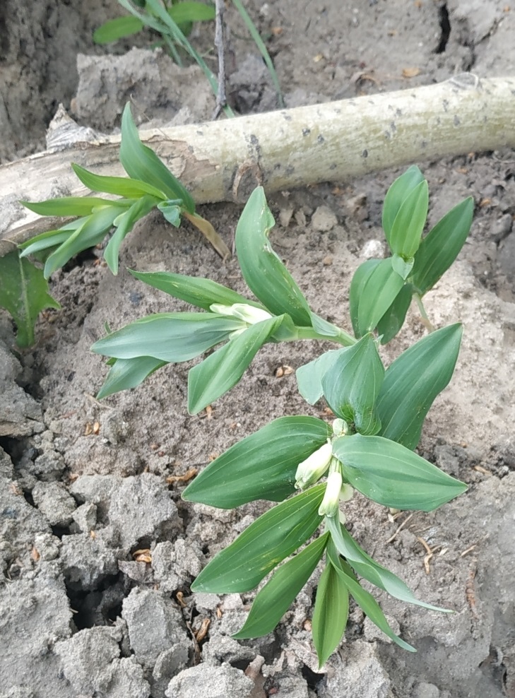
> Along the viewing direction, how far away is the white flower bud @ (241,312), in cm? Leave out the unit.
43.5
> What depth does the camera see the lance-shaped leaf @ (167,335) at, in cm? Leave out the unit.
42.8
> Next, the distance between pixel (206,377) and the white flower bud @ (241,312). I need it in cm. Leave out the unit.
4.3
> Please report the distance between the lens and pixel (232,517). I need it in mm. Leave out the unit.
451
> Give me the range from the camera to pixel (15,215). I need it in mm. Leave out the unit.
513
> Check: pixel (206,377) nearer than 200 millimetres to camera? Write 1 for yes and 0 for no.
0
